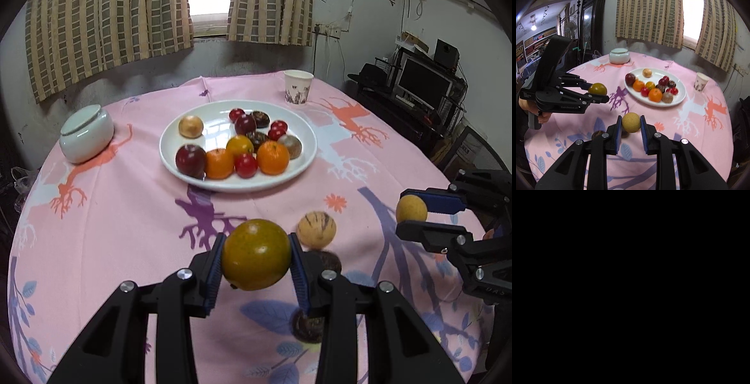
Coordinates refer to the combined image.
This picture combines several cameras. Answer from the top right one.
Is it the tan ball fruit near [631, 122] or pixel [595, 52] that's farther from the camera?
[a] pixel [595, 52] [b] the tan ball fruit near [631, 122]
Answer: a
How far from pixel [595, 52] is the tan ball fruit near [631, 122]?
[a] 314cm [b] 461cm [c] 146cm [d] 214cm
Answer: c
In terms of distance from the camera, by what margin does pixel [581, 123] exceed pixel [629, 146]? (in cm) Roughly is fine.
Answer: 4cm
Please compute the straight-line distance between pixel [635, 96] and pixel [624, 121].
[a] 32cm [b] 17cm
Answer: b
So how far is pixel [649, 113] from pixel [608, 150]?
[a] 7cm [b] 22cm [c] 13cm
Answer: b
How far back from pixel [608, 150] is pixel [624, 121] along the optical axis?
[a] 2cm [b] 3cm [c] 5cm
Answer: c
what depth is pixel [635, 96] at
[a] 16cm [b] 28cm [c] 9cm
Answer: b
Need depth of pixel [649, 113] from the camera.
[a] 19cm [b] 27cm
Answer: b
